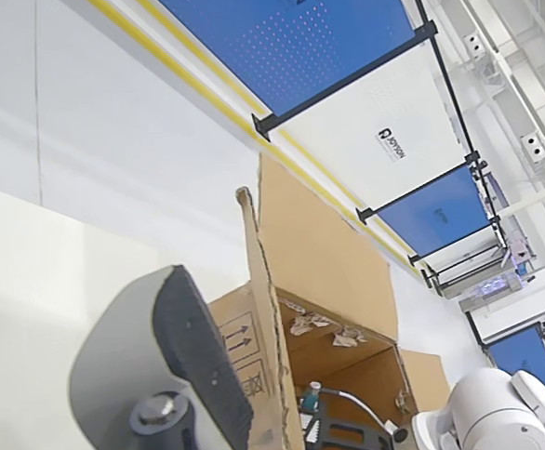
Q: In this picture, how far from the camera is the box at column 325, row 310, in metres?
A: 0.4 m
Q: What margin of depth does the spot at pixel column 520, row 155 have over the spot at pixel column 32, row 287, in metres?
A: 5.8 m
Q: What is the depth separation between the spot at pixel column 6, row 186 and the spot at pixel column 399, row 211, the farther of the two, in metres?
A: 2.6 m
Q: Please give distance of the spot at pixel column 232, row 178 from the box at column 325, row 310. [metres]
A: 1.8 m
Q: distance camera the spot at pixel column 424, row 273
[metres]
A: 4.9 m
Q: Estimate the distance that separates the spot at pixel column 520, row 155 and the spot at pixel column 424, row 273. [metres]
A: 2.8 m
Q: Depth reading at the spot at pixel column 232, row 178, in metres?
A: 2.2 m
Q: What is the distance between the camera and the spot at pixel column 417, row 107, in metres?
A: 2.9 m
